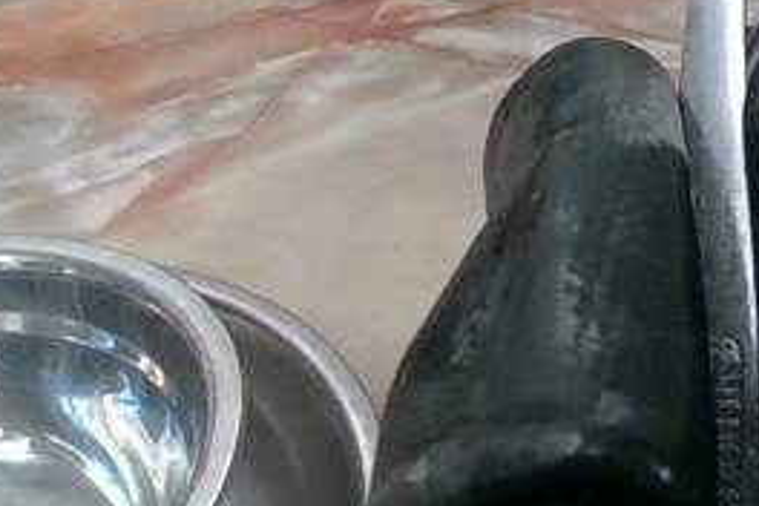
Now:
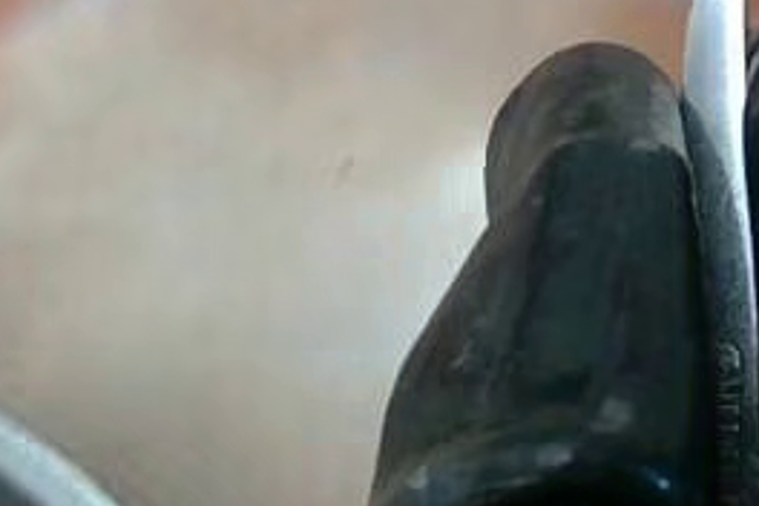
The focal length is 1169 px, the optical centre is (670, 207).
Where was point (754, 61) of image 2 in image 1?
on the gripper
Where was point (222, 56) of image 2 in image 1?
[325, 197]
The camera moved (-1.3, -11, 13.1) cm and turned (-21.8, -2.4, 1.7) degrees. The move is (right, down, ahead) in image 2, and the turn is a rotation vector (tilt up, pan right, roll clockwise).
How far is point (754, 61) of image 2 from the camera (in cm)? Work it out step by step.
In image 1: it moves with the camera, so can't triangulate
Depth by eye ≈ 10.0 cm
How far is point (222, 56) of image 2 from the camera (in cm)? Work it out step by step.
In image 1: (325, 197)
Lens distortion: small
With the camera's turn undone = (325, 197) rotated by (21.8, 2.4, -1.7) degrees = (346, -258)
Shift in y = -258 - 56 = -314 px
Pixels from centre = -258 - 207 = -465 px
Depth = (focal length · move down - pixels from centre · move ahead) / shift = (1169 · (-11) - (-465) · 13.1) / (-314) = (-12859 - (-6091.5)) / (-314) = -6767.5 / (-314) = 21.6 cm
